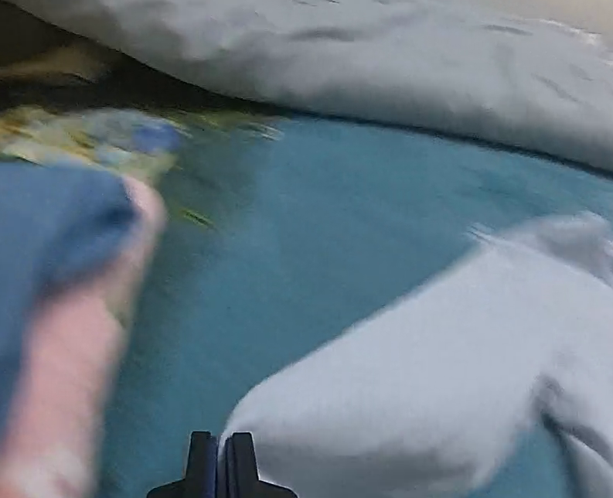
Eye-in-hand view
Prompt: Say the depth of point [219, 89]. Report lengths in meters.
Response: 0.49 m

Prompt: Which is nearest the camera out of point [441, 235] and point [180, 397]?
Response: point [180, 397]

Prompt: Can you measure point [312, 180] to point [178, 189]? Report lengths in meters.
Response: 0.11 m

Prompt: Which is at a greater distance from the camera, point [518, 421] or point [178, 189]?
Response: point [178, 189]

